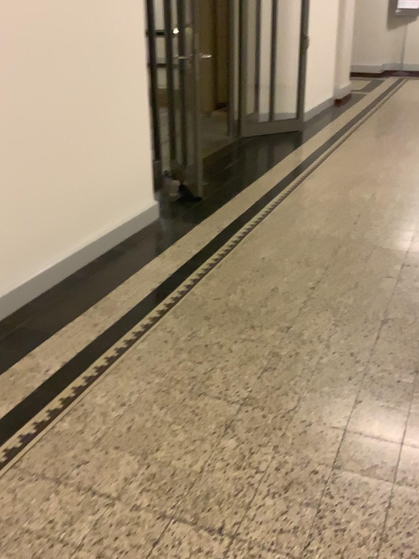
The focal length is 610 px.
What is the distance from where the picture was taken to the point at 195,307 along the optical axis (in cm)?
313

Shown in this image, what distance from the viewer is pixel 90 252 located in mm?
3673

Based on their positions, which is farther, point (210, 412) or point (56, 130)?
point (56, 130)

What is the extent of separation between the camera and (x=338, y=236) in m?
3.95

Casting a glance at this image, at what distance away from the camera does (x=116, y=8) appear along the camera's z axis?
3475 mm

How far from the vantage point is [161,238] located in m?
3.97

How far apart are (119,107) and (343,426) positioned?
7.86 feet

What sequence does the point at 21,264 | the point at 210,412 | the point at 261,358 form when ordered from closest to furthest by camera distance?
1. the point at 210,412
2. the point at 261,358
3. the point at 21,264

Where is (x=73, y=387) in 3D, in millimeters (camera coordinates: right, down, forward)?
(-550, 434, 2500)

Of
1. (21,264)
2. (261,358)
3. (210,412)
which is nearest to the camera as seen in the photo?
(210,412)

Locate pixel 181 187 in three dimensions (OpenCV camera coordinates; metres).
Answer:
(-0.21, -0.70, 4.65)

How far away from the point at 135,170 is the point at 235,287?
1.21 meters

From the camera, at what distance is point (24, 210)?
3.08 meters

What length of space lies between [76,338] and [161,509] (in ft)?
3.76

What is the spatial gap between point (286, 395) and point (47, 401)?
0.94 m

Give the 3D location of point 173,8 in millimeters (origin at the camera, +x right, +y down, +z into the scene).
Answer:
(-244, -1815, 4026)

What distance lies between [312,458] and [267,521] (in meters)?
0.32

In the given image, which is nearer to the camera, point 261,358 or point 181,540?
point 181,540

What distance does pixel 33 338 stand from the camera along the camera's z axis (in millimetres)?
2856

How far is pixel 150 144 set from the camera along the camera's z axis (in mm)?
4190

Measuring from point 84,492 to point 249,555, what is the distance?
57 cm

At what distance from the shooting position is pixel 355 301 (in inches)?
124

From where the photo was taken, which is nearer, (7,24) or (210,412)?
(210,412)
